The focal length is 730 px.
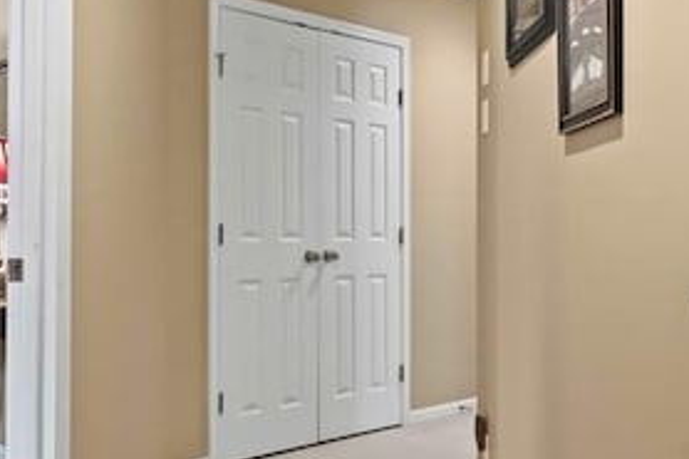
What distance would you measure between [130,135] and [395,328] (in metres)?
1.95

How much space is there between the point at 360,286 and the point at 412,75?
3.89ft

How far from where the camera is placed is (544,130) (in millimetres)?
1885

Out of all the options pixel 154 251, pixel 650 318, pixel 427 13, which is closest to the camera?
pixel 650 318

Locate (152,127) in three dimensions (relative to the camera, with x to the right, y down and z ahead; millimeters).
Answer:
(-736, -387, 2734)

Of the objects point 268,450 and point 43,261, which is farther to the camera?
point 268,450

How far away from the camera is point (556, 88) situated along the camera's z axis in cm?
179

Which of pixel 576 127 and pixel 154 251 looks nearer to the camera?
pixel 576 127

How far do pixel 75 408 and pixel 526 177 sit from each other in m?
1.35

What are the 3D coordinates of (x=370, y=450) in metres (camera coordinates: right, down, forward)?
(0.12, 1.04, 3.43)

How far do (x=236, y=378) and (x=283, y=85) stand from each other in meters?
1.36

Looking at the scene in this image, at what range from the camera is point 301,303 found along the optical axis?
3461mm

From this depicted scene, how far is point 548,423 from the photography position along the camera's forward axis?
181 cm

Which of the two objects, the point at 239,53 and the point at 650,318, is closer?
the point at 650,318

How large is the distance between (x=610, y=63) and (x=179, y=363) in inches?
85.8

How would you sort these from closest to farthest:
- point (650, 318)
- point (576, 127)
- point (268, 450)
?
point (650, 318), point (576, 127), point (268, 450)

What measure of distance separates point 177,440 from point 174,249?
2.61 feet

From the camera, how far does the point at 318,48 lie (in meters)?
3.53

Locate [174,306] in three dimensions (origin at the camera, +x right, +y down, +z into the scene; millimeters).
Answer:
(-717, 322, 3010)

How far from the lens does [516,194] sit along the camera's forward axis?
2.12 m

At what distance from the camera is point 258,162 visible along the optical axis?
3309 millimetres

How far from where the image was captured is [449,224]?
413cm

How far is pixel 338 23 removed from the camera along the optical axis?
3.61 meters
